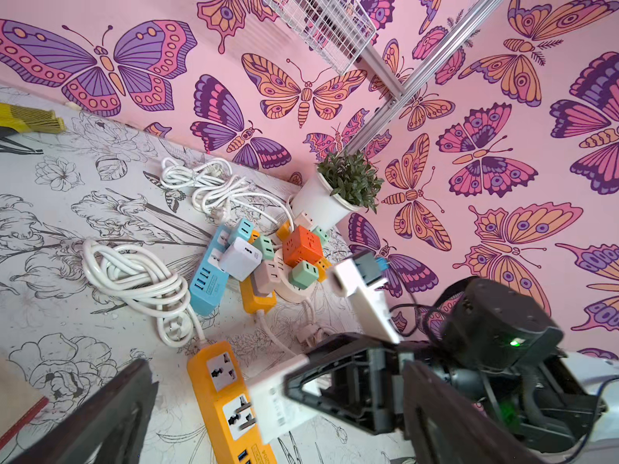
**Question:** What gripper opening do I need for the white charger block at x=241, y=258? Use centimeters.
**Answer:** Best guess: 5.2 cm.

